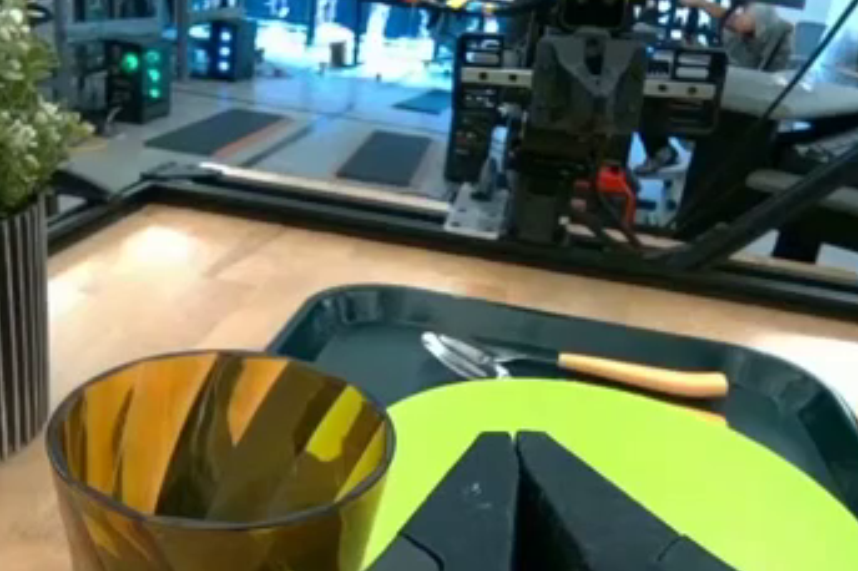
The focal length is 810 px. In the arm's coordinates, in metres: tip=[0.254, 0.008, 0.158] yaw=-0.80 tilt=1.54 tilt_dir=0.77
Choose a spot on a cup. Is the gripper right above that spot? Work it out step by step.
Cup: pixel (220, 482)
Where the gripper would land: below the picture
Error right in the picture ≈ -0.069 m
Error up in the picture ≈ 0.133 m
Picture right, in the arm's axes = (cos(yaw), sin(yaw)) = (cos(-0.80), sin(-0.80)) = (0.697, -0.717)
Picture up, in the arm's axes = (-sin(yaw), cos(yaw)) = (0.717, 0.697)
Move = error right × picture right + error up × picture up = -0.069 × (0.697, -0.717) + 0.133 × (0.717, 0.697) = (0.047, 0.142) m
Target = tip + move = (0.254, 0.008) + (0.047, 0.142) = (0.301, 0.150) m
Distance to move = √(0.047² + 0.142²) = 0.150 m
Lined up (within 0.02 m)? 0.150 ≥ 0.02, so no
